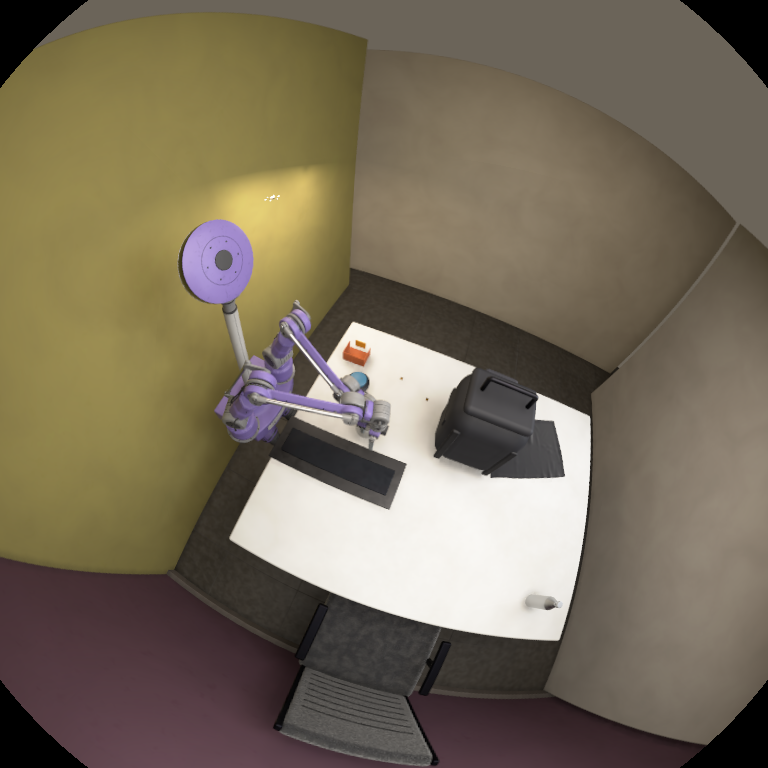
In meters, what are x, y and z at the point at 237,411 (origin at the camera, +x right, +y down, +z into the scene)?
(-0.564, 0.106, 1.026)

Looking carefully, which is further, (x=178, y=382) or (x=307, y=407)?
(x=178, y=382)

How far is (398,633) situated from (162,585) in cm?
145.4

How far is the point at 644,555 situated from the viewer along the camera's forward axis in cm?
114.3

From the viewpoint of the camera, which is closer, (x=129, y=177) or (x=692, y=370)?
(x=129, y=177)

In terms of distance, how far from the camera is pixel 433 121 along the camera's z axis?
5.449 feet

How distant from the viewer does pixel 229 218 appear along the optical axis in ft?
3.593

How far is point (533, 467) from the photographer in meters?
1.398

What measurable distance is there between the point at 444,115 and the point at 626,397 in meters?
2.883

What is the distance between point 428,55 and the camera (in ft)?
3.836

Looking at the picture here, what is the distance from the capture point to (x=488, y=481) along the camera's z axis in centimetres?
134.3

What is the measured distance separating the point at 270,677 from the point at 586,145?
153.64 inches

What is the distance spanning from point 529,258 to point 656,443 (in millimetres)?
1969

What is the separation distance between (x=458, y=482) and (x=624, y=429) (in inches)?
72.76

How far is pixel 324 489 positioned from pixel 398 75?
294.8 centimetres

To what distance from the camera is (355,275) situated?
3202 millimetres

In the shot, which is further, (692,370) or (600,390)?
(600,390)

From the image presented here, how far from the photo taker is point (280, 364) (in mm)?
1312

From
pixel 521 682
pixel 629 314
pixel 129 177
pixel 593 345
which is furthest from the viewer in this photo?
pixel 593 345

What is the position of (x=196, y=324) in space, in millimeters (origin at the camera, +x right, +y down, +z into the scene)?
(-910, -289, 1198)

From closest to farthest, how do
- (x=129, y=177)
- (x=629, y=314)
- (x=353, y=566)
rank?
(x=129, y=177), (x=353, y=566), (x=629, y=314)

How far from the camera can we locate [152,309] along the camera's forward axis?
0.898 m

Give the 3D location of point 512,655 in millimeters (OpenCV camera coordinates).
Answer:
(944, 1995, 1332)
